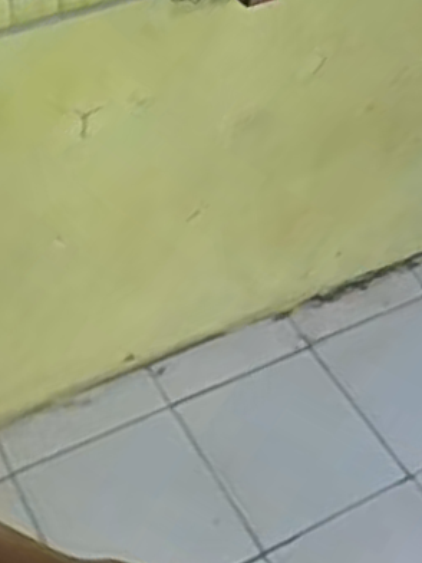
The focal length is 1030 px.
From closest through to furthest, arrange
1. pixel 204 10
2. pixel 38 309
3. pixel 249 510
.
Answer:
1. pixel 204 10
2. pixel 38 309
3. pixel 249 510

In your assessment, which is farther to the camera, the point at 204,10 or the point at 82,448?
the point at 82,448

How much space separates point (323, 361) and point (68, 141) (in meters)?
0.771

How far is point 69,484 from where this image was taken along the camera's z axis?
173.4cm

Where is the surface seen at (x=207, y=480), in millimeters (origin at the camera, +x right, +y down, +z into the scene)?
(-8, 335, 1826)

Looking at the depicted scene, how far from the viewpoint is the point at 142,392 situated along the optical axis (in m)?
1.857

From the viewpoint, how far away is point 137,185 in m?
1.580

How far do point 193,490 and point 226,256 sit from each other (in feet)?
1.307

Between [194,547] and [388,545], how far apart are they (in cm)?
34.8

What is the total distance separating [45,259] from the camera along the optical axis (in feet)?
5.217

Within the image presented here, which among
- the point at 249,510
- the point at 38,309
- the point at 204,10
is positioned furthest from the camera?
the point at 249,510

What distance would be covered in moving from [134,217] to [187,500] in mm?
490

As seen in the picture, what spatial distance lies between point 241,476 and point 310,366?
0.243m

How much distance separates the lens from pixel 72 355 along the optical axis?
1.770m

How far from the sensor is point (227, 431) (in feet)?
6.190

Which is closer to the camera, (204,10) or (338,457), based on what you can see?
(204,10)

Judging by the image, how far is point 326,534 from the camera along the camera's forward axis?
5.974 feet

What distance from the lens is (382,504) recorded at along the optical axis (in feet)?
6.033

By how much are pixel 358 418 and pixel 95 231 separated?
65.2 centimetres

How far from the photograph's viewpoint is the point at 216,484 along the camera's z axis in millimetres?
1826

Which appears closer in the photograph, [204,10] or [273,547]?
[204,10]

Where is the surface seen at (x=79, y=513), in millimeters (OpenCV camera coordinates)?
(-212, 367, 1711)

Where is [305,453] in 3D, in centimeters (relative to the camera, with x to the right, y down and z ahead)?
(16.7, 30.3, 192.1)
